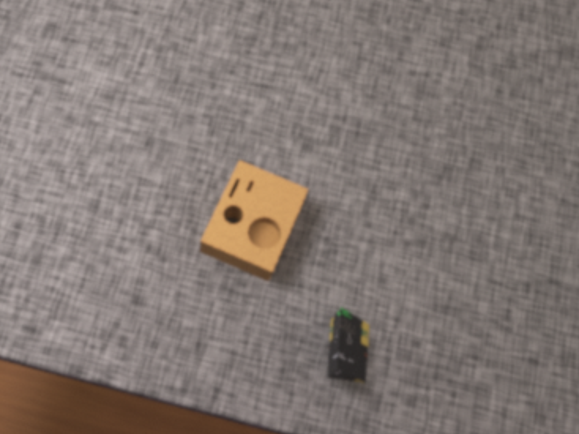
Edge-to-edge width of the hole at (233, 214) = 0.021 meters
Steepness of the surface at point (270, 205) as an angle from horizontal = 0°
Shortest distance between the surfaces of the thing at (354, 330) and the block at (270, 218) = 0.078 meters
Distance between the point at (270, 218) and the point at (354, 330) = 0.145 meters
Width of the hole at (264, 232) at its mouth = 0.035 meters
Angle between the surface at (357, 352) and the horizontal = 54°
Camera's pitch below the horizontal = 68°
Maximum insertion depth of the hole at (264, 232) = 0.016 meters
